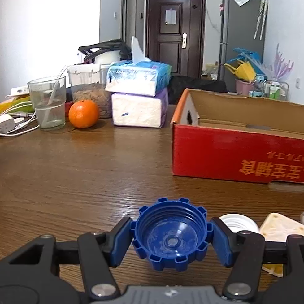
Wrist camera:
Q1. In the actual world, the blue cap at [172, 235] is how far from pixel [136, 4]?
A1. 4.373 meters.

Q2. In the actual world, pixel [279, 60] is how far from the tabletop at [65, 182]?
A2. 2.380 meters.

Q3. In the actual world, pixel [301, 256] is how far from pixel [62, 51]?
A3. 2.996 meters.

